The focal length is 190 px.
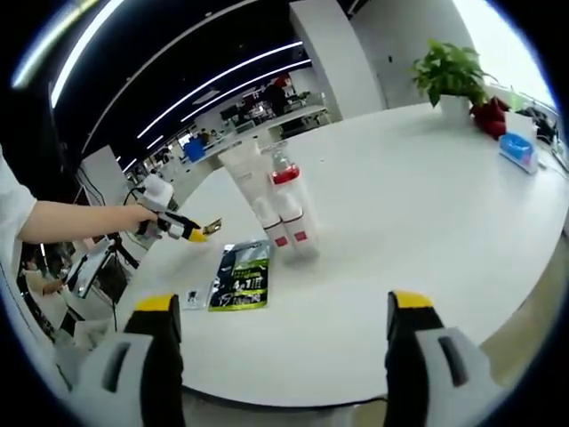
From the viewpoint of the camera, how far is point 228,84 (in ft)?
13.979

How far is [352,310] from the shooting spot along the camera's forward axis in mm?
184

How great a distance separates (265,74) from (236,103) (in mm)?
1213

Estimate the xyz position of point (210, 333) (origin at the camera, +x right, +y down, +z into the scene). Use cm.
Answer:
(-11.0, 18.2, 22.4)

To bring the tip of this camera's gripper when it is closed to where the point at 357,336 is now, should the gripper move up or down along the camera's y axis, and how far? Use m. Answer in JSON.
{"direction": "down", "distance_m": 0.077}

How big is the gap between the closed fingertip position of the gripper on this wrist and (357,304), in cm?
11.0

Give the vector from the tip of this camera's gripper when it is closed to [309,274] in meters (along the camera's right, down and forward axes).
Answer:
(0.027, 0.033, 0.127)

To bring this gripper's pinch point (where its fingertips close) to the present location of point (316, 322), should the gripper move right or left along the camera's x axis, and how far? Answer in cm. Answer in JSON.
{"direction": "right", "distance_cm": 2.9}

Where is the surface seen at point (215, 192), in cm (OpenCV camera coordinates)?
(-29.0, -8.7, 76.5)

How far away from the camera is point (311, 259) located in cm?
27.6

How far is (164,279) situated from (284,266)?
330 mm

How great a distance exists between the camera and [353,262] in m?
0.239

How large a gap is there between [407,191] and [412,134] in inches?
14.78

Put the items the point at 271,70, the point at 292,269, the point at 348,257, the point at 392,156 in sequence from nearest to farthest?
1. the point at 348,257
2. the point at 292,269
3. the point at 392,156
4. the point at 271,70

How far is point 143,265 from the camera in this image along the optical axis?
19.84 inches

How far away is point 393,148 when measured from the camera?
0.466 metres

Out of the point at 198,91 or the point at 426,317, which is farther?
the point at 198,91

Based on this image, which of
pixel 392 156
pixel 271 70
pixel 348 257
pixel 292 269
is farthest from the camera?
pixel 271 70

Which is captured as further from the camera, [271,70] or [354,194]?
[271,70]

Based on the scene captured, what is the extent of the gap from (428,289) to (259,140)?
2.424m

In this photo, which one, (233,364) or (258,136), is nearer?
(233,364)

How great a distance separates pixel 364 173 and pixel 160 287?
57.9 cm

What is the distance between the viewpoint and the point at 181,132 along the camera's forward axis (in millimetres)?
4613

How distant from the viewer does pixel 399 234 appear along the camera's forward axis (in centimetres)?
23.9

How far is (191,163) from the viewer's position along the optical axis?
8.926 ft

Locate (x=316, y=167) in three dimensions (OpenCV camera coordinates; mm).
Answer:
(101, -138, 554)

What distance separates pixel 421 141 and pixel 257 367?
0.676 metres
